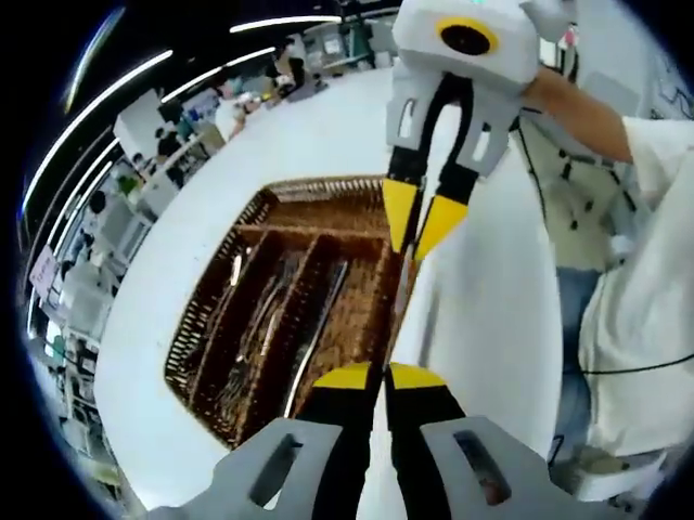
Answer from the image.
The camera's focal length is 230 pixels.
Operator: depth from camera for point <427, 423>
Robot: 59 millimetres
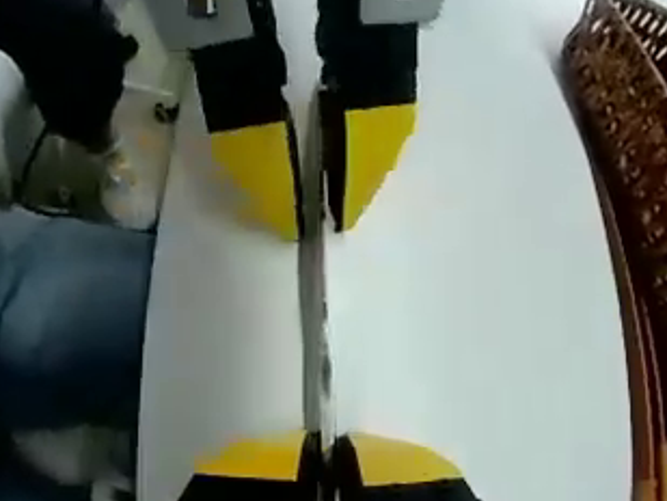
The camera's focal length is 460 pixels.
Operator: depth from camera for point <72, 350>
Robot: 308 millimetres
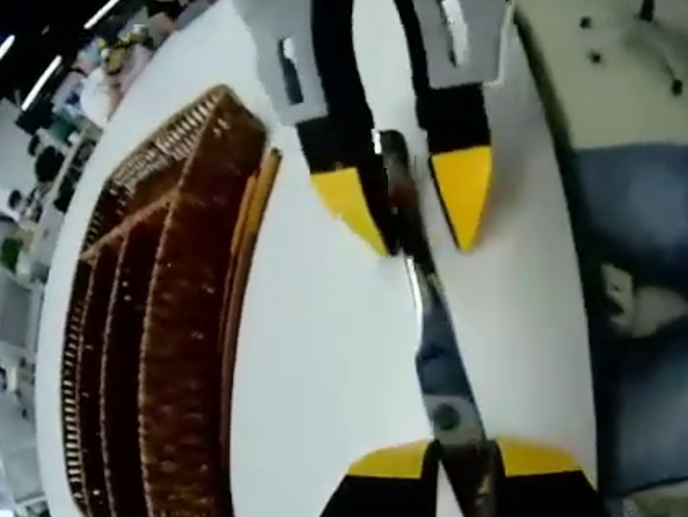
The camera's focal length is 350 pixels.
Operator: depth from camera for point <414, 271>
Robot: 148 millimetres
